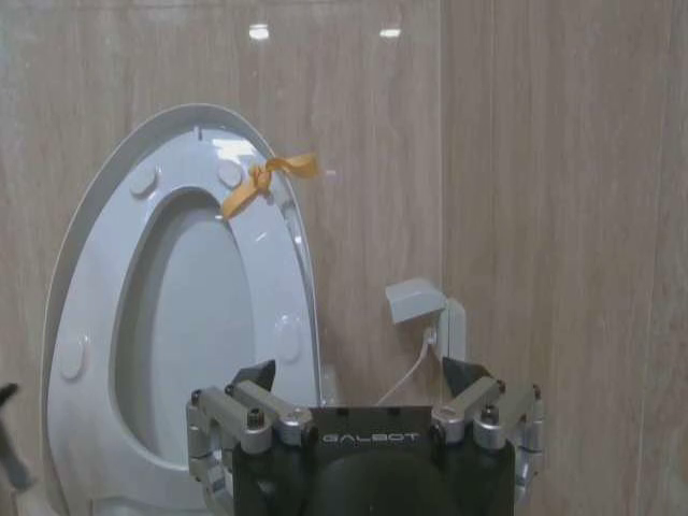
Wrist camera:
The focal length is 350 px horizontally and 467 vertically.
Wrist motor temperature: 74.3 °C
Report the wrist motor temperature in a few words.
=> 74.3 °C
Tell me which of the lid @ [81, 258] and point [33, 29] sits nearer to the lens. Reply in plain English.
=> In the comparison between the lid @ [81, 258] and point [33, 29], the closer to the camera is the lid @ [81, 258].
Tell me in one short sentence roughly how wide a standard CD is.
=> A standard CD is 12 centimetres across.
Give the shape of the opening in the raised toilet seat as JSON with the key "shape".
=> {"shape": "oval"}
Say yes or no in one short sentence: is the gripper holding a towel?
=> No, the gripper isn't holding a towel.
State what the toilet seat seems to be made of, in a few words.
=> Glossy white plastic
